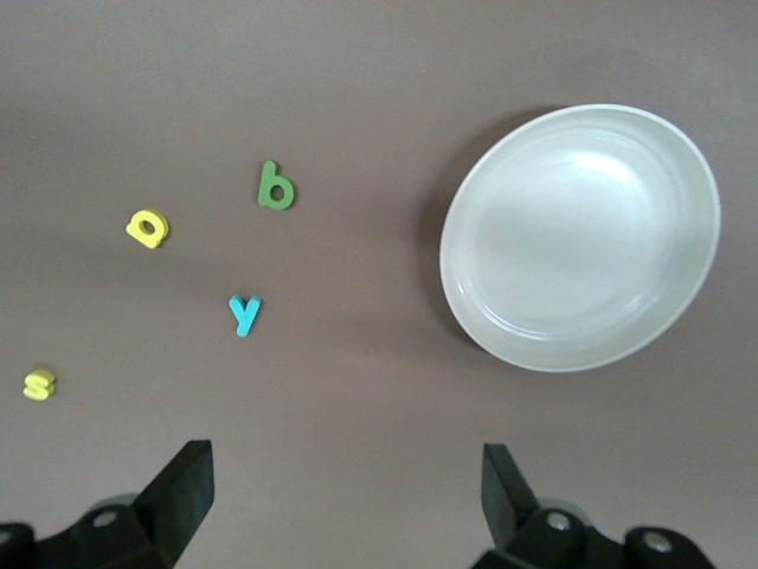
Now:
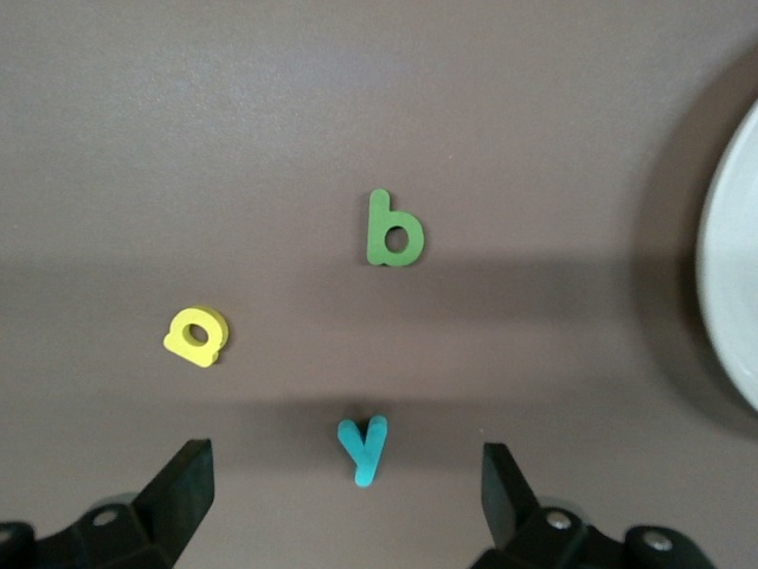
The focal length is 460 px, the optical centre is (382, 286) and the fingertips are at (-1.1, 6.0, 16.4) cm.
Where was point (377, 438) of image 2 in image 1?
[252, 309]
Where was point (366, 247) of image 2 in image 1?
[258, 194]
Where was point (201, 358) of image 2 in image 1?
[149, 242]
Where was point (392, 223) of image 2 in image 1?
[275, 183]
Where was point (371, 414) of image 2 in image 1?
[252, 293]
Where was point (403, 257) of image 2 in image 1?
[280, 204]
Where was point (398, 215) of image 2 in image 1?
[279, 178]
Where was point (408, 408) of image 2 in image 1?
[274, 294]
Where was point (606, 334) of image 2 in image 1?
[396, 253]
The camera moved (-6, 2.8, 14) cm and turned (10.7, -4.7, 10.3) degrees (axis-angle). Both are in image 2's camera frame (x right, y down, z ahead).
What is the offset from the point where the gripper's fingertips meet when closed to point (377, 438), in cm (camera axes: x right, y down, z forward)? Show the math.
Same point in image 1: (252, 309)
Lens distortion: small
Corrected for the turn = (252, 309) rotated by (-10.7, 4.7, -10.3) degrees = (302, 415)
Shift in x = 302 - 377 = -75 px
Pixels from centre = 302 - 382 = -80 px
Depth = (focal length × move right - pixels from centre × move ahead) / shift = (460 × (-6) - (-80) × 14) / (-75) = (-2760 - (-1120)) / (-75) = -1640 / (-75) = 21.9 cm
Right of the camera = (x - centre x) × depth / focal length = (377 - 382) × 21.9 / 460 = -0.2 cm
Down from the camera = (y - centre y) × depth / focal length = (438 - 286) × 21.9 / 460 = 7.2 cm
Offset = (right, down, depth) - fingertips = (-0.2, 7.2, 21.9) - (-1.1, 6.0, 16.4) = (0.9, 1.2, 5.5) cm
Between the fingers? no
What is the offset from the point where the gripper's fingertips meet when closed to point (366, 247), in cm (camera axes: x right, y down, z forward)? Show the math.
Same point in image 1: (258, 194)
Lens distortion: small
Corrected for the turn = (258, 194) rotated by (-10.7, 4.7, -10.3) degrees = (293, 301)
Shift in x = 293 - 366 = -73 px
Pixels from centre = 293 - 382 = -89 px
Depth = (focal length × move right - pixels from centre × move ahead) / shift = (460 × (-6) - (-89) × 14) / (-73) = (-2760 - (-1246)) / (-73) = -1514 / (-73) = 20.7 cm
Right of the camera = (x - centre x) × depth / focal length = (366 - 382) × 20.7 / 460 = -0.7 cm
Down from the camera = (y - centre y) × depth / focal length = (247 - 286) × 20.7 / 460 = -1.8 cm
Offset = (right, down, depth) - fingertips = (-0.7, -1.8, 20.7) - (-1.1, 6.0, 16.4) = (0.4, -7.8, 4.3) cm
Between the fingers? no
